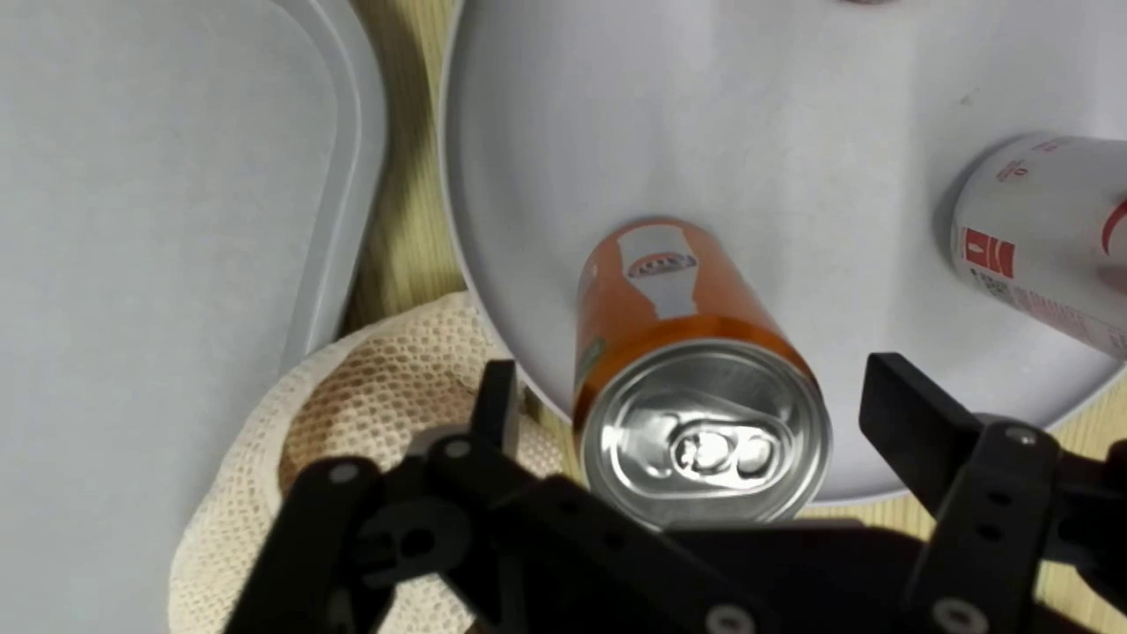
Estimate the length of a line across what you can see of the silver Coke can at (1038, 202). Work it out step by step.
Physical size ≈ 5.8 cm
Endpoints: (1038, 138), (1038, 320)
Size in the image = 320 - 138 = 182 px
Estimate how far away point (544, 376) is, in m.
0.234
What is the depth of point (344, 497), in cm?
9.8
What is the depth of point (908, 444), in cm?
13.8
